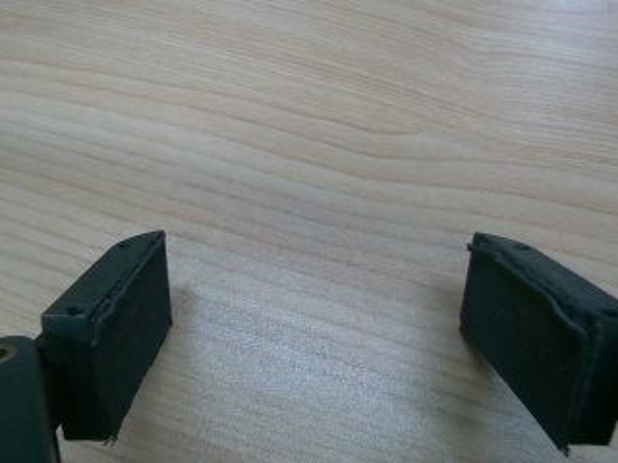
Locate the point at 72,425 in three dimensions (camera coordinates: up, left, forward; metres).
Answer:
(-0.029, 0.036, 0.060)

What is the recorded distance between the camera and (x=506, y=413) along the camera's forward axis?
9.7 centimetres

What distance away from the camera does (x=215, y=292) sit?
0.11m

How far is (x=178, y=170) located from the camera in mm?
124

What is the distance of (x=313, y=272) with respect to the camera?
0.11 m

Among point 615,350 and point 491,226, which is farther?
point 491,226

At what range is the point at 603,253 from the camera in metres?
0.12

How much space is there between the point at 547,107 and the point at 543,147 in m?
0.02

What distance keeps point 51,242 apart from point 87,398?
0.219ft

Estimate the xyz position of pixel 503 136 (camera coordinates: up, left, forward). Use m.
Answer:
(0.030, -0.061, 0.138)

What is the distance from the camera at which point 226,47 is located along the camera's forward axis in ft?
0.50

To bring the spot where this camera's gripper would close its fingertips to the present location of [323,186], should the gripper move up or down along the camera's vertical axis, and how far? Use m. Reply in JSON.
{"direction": "up", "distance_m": 0.020}

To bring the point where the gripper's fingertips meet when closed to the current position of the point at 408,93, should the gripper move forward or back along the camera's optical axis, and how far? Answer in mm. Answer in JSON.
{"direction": "forward", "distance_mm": 32}

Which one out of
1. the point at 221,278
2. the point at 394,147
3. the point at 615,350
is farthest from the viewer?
the point at 394,147

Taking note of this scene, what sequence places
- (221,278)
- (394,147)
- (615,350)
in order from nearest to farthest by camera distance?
1. (615,350)
2. (221,278)
3. (394,147)

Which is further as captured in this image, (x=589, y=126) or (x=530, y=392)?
(x=589, y=126)

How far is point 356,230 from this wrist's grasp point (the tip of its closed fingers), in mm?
15

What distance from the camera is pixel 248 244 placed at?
0.373 feet

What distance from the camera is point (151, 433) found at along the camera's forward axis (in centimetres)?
9.0

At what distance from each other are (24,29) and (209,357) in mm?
147

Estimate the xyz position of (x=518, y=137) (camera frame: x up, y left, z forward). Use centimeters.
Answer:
(3.0, -6.6, 13.7)

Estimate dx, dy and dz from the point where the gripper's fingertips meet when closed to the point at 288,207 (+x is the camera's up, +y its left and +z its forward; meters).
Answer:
(0.013, 0.007, 0.007)

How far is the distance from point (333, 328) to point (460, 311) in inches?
1.26

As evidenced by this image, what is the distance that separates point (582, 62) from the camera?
0.514ft

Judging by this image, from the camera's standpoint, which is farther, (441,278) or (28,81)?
(28,81)

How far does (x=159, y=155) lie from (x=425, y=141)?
83 millimetres

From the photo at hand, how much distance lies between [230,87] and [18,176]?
7.2 centimetres
